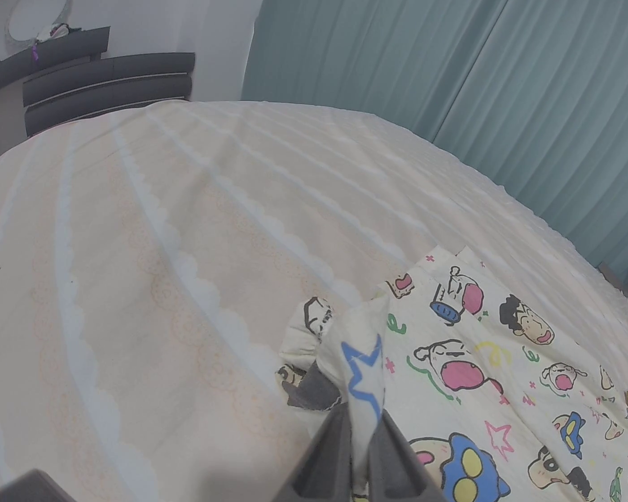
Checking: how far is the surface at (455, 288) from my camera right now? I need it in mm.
About 159 millimetres.

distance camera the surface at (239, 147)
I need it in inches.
About 13 inches.

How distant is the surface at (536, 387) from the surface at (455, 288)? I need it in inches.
About 4 inches.

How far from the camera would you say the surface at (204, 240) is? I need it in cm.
About 17 centimetres.

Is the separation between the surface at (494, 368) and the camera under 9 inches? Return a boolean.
True

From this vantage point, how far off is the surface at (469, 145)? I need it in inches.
About 42 inches.

